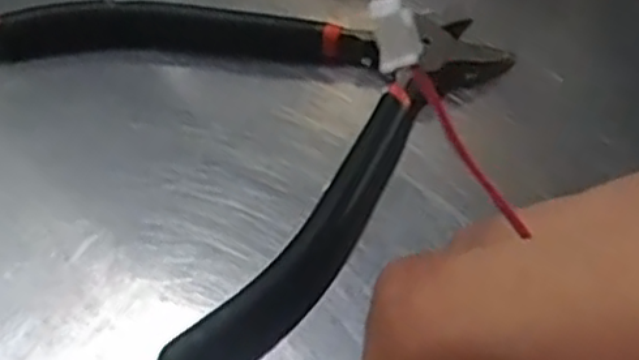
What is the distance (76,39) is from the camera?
25.3 centimetres

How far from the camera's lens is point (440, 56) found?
0.828 ft

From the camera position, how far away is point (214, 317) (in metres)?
0.19

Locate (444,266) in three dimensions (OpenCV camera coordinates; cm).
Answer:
(1.8, 1.3, 12.4)

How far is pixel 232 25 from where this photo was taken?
257 mm

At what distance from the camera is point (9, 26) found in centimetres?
24.8

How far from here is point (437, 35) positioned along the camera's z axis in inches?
10.08

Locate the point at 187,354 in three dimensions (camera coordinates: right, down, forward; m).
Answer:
(-0.029, 0.038, 0.186)

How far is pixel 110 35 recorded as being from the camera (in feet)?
0.84

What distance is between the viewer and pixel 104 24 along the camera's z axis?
0.25m

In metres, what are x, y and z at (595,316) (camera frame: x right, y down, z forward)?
(0.037, 0.018, 0.115)

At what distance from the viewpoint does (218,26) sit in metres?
0.26
